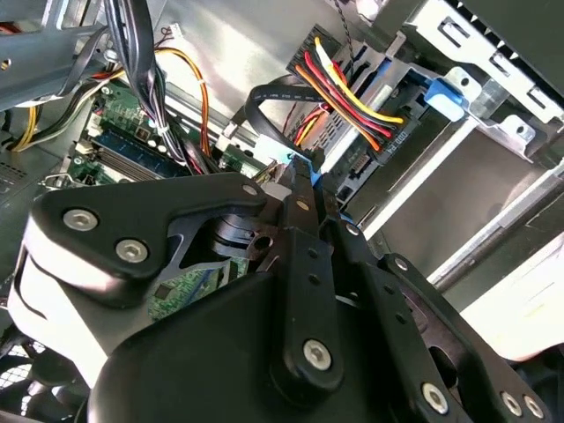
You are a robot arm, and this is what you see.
A string stretched from the red-yellow-orange power lead located at (x=357, y=103) to point (x=563, y=99) would measure 8cm.
The range from the camera to the red-yellow-orange power lead located at (x=357, y=103) is 15cm.
From where the picture was taken, point (x=542, y=126) is about 15cm away.
The camera's distance to point (x=71, y=128) comes out to 30cm.
Measured from the camera, the closer of point (x=337, y=103) and point (x=370, y=322) is point (x=370, y=322).
Depth-wise, of point (x=326, y=347) and point (x=563, y=99), the nearer is point (x=326, y=347).
